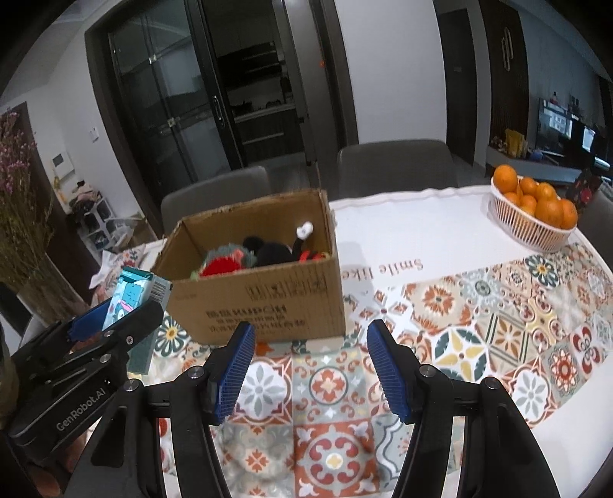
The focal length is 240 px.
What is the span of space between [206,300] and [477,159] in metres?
3.077

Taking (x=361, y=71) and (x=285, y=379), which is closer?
(x=285, y=379)

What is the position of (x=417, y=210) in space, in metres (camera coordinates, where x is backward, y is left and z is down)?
(-0.496, -0.248, -0.123)

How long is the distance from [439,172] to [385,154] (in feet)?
0.580

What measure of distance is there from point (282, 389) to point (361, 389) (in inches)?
3.92

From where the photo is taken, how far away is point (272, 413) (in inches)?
9.74

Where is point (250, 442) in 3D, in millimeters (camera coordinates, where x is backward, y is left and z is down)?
(-221, 73, 218)

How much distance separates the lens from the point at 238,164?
1351 millimetres

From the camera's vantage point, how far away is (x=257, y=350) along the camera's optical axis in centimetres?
31.8

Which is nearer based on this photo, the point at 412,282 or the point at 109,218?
the point at 412,282

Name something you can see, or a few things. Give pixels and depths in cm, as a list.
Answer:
- tabletop (440,229): 43.5 cm
- patterned tile runner (497,318): 26.9 cm

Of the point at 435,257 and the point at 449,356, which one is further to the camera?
the point at 435,257

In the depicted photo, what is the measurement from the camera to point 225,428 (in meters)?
0.236

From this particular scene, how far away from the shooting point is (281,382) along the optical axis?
27.8 centimetres

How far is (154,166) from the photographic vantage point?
1299mm

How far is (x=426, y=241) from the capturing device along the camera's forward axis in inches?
16.45

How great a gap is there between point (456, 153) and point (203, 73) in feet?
9.600

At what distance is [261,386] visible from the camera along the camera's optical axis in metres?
0.278
